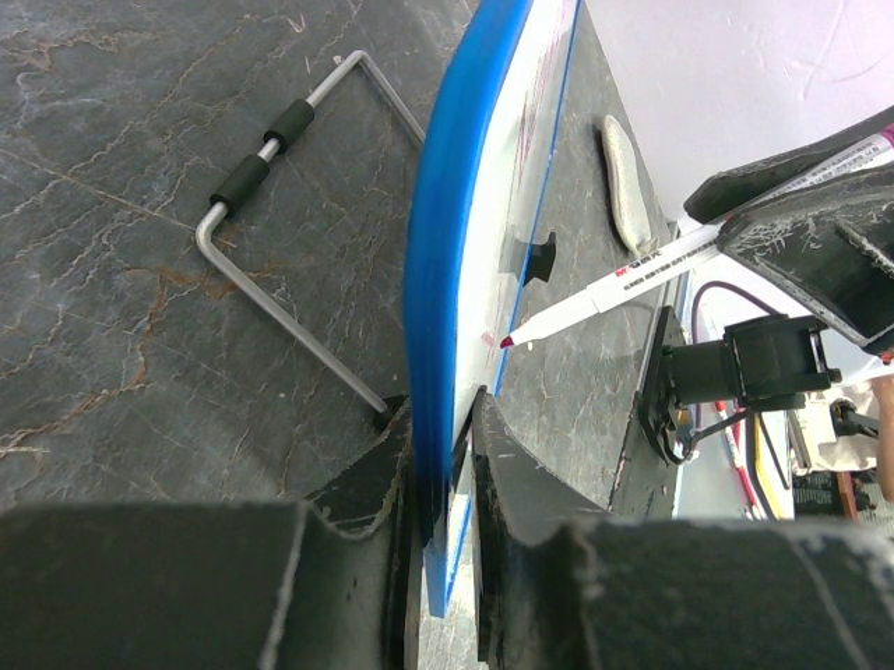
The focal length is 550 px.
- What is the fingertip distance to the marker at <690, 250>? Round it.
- Roughly 9 cm
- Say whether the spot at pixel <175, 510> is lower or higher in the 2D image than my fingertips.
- Lower
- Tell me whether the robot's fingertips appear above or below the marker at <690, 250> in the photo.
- Below
